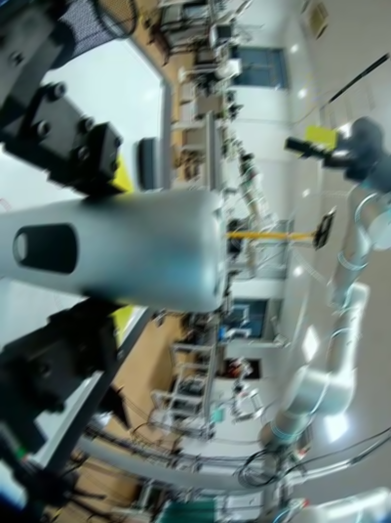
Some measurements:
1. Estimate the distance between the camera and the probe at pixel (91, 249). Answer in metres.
About 0.08 m.
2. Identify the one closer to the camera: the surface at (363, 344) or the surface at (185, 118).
The surface at (363, 344).
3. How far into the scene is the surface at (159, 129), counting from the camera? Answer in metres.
About 0.45 m.
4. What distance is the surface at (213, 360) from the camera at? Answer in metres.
About 3.02 m.
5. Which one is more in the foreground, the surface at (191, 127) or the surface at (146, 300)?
The surface at (146, 300).
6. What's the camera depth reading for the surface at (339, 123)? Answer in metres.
About 2.00 m.
